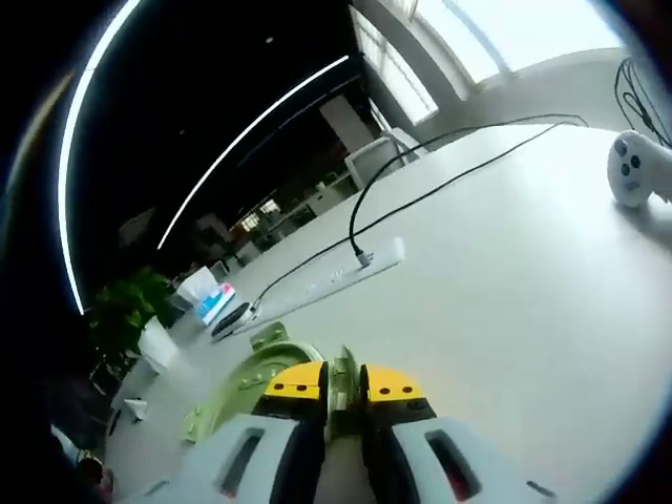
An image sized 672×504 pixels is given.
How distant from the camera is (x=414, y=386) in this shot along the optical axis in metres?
0.077

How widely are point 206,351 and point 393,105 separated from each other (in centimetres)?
460.0

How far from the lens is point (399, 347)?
0.429 feet

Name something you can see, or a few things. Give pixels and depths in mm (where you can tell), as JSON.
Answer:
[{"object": "lid", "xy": [247, 380], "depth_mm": 153}, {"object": "white controller", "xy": [635, 169]}, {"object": "white power strip", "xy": [337, 275], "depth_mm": 282}]

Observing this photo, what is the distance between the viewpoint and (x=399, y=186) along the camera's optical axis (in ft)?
1.649

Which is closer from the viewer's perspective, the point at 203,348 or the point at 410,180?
the point at 203,348

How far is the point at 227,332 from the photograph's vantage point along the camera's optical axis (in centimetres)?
33.4

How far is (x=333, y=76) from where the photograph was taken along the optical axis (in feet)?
10.733

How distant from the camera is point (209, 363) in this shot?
0.279 meters

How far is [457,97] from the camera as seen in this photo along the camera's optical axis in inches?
50.25

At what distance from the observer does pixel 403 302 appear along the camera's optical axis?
165mm

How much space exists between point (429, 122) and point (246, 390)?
3.078 meters

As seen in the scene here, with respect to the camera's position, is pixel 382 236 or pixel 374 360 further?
pixel 382 236

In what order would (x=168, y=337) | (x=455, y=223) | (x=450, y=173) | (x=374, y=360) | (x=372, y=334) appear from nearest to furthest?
(x=374, y=360), (x=372, y=334), (x=455, y=223), (x=450, y=173), (x=168, y=337)

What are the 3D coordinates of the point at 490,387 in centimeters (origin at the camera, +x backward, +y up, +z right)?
(-7.3, -5.9, 6.5)

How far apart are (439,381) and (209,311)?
575mm

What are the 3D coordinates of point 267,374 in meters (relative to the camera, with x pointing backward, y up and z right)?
(-0.153, -0.092, -0.064)

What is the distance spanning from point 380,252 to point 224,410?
0.763ft
